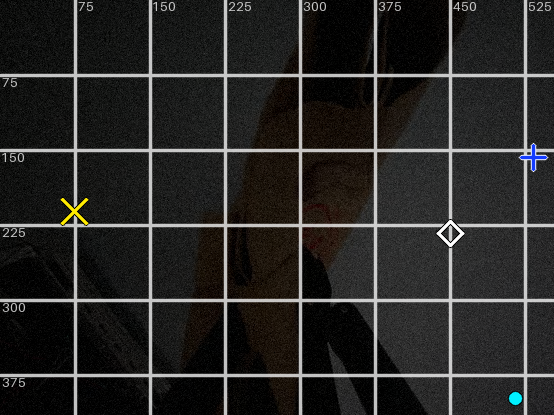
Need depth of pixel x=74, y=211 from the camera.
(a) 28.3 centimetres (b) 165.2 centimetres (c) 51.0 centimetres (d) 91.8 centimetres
c
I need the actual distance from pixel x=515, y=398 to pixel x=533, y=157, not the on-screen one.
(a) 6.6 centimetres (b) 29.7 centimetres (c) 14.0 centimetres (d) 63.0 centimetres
d
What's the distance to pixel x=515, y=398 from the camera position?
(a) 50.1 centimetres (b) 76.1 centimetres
a
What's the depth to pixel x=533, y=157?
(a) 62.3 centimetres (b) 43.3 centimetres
b
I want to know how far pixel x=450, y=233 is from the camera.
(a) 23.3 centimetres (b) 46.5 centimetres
b
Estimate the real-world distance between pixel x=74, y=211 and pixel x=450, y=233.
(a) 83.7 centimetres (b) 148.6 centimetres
a
